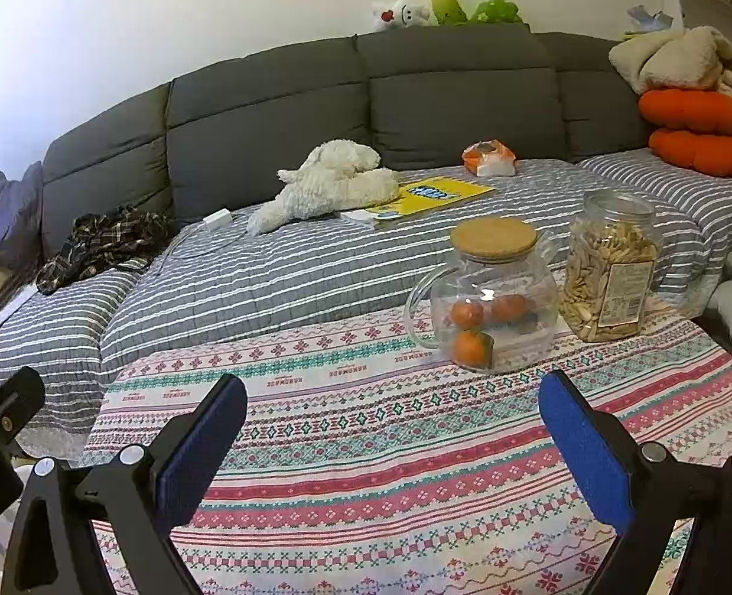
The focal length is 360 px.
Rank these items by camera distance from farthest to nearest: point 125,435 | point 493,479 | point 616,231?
point 125,435 > point 616,231 > point 493,479

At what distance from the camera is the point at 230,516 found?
25.2 cm

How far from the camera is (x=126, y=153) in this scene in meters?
0.839

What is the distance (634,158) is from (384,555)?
1.120 m

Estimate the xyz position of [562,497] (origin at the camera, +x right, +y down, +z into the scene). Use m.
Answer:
(0.142, 0.152, 0.212)

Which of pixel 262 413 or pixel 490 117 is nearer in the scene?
pixel 262 413

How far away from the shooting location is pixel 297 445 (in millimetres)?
314

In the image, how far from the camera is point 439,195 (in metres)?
0.636

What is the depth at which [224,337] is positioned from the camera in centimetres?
47.3

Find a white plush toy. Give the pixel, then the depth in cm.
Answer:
(330, 181), 63.2 cm

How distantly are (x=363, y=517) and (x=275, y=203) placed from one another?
0.573 metres

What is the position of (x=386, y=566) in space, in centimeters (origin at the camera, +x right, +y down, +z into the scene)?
(1.0, 18.7, 20.3)

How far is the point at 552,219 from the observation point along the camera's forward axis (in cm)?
49.9

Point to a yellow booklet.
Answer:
[436,196]

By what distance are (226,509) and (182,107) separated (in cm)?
102.0

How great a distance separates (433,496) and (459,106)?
92.5 cm

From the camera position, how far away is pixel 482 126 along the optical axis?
34.00 inches

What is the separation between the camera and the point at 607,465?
0.062m

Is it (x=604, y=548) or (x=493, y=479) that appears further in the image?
(x=493, y=479)
